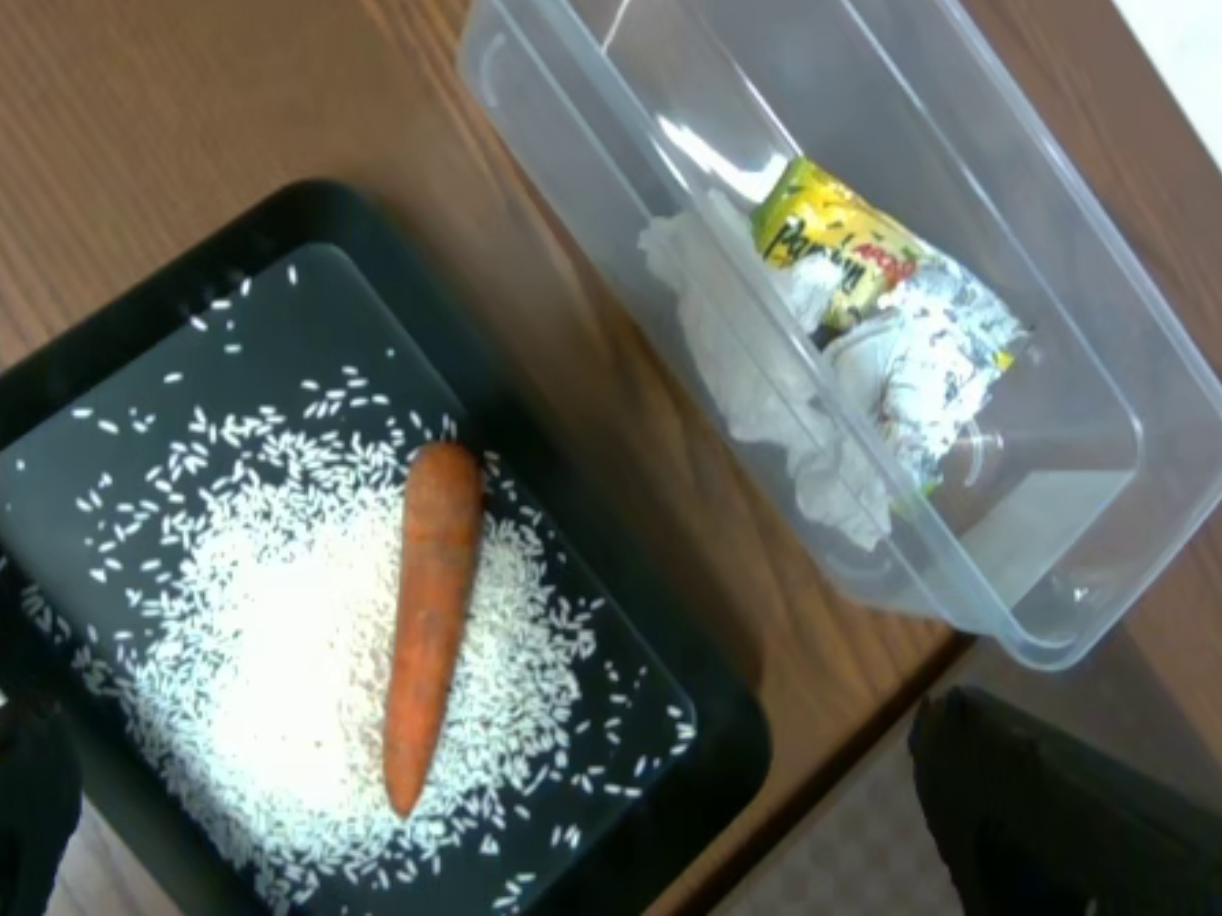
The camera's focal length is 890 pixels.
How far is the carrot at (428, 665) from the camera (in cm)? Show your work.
Actual span ≈ 12.5 cm
Endpoints: (416, 798), (449, 444)
Span in pixels = sqrt((449 - 416)^2 + (798 - 444)^2) = 356 px
Depth = focal length * actual span / span in pixels = 890 * 12.5 / 356 = 31.2 cm
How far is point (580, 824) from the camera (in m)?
0.34
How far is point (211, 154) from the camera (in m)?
0.33
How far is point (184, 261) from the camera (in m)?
0.29
